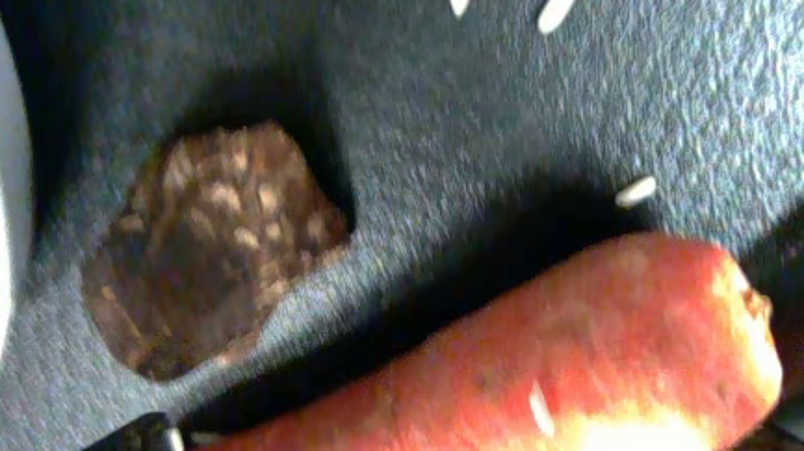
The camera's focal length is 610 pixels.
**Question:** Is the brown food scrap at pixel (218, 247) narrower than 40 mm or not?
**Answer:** Yes.

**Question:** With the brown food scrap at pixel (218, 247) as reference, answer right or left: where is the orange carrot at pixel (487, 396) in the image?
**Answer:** right

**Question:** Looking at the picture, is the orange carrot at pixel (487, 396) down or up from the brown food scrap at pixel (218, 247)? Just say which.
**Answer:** down

